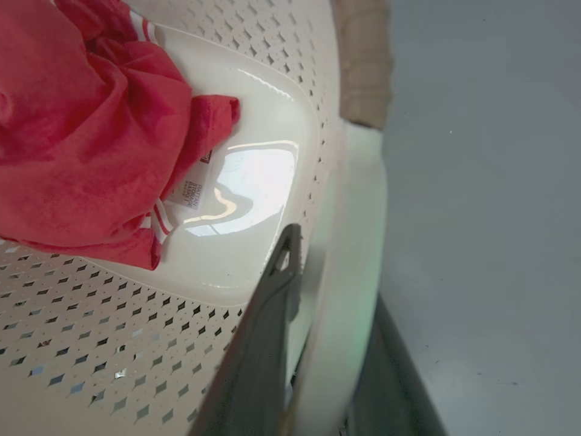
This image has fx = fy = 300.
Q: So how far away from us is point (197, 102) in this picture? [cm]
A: 22.3 cm
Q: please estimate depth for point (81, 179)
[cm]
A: 18.1 cm
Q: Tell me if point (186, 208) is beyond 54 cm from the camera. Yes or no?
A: no
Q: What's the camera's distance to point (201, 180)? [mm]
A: 245 mm
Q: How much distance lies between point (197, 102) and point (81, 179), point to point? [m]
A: 0.093 m
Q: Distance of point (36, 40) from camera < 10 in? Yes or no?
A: yes
